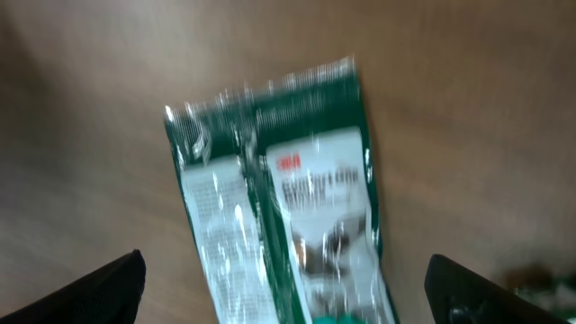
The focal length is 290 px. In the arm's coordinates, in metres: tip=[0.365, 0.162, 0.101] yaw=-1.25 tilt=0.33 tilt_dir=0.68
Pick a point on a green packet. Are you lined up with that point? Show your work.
Green packet: at (273, 151)
Spot straight below the gripper: (302, 200)
Error right in the picture: about -0.020 m
Error up in the picture: about 0.030 m
Picture right, in the arm's axes = (cos(yaw), sin(yaw)) = (cos(-1.25), sin(-1.25)) = (0.315, -0.949)
Picture up, in the arm's axes = (-sin(yaw), cos(yaw)) = (0.949, 0.315)
Move = error right * picture right + error up * picture up = -0.020 * (0.315, -0.949) + 0.030 * (0.949, 0.315) = (0.022, 0.028) m
Target = tip + move = (0.365, 0.162) + (0.022, 0.028) = (0.387, 0.190) m
Distance to move = sqrt(0.022^2 + 0.028^2) = 0.036 m
Lined up (within 0.02 m)? 0.036 >= 0.02, so no
